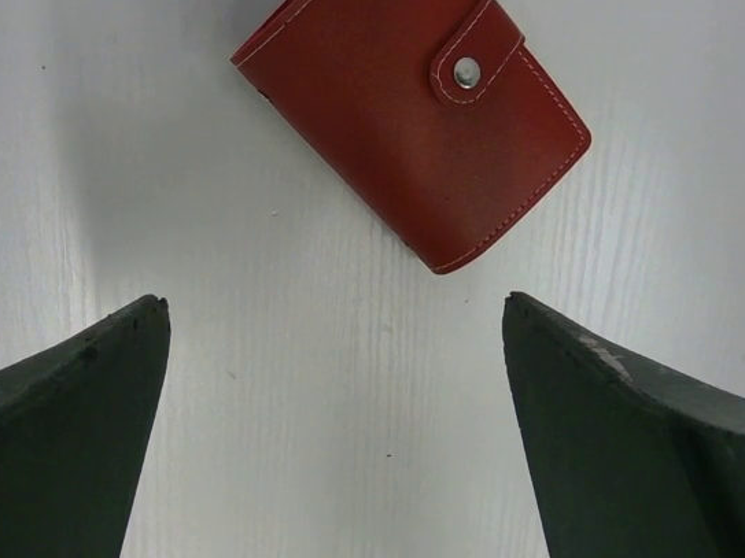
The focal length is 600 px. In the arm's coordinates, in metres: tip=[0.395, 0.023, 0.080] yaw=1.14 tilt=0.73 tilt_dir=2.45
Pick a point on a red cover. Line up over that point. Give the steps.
Red cover: at (450, 152)
Where the gripper would land: (292, 247)
Error right in the picture ~ 0.049 m
Error up in the picture ~ 0.035 m
Picture right, in the arm's axes = (cos(yaw), sin(yaw)) = (cos(1.14), sin(1.14)) = (0.418, 0.909)
Picture up, in the arm's axes = (-sin(yaw), cos(yaw)) = (-0.909, 0.418)
Move = error right * picture right + error up * picture up = 0.049 * (0.418, 0.909) + 0.035 * (-0.909, 0.418) = (-0.011, 0.059) m
Goal = tip + move = (0.395, 0.023) + (-0.011, 0.059) = (0.384, 0.082) m
Distance to move = sqrt((-0.011)**2 + 0.059**2) = 0.060 m
Lined up before moving (within 0.02 m)? 0.060 >= 0.02, so no
